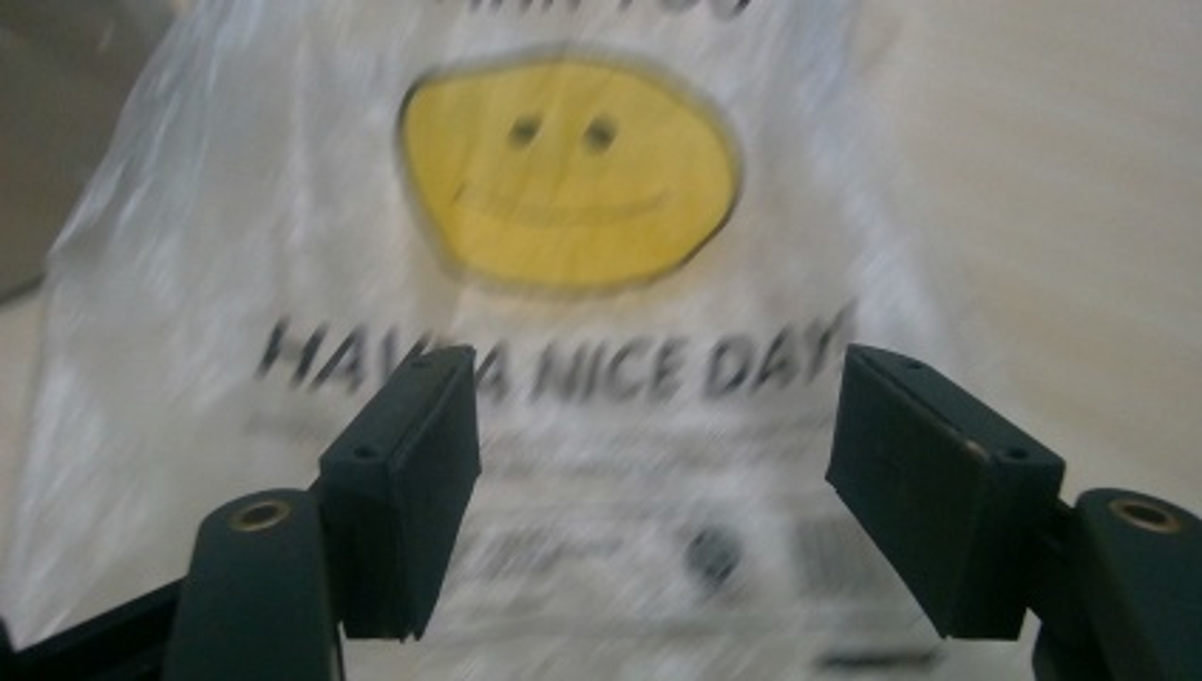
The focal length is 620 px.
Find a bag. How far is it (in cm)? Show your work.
Location: (568, 285)
Edge pixels: (49, 339), (962, 339)
Size in the image = 962 - 49 = 913 px
Real size ≈ 23.0 cm
Distance = focal length * real size / size in the image = 620 * 23.0 / 913 = 15.6 cm
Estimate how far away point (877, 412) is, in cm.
8.7
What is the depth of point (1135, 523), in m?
0.061
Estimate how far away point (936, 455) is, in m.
0.075
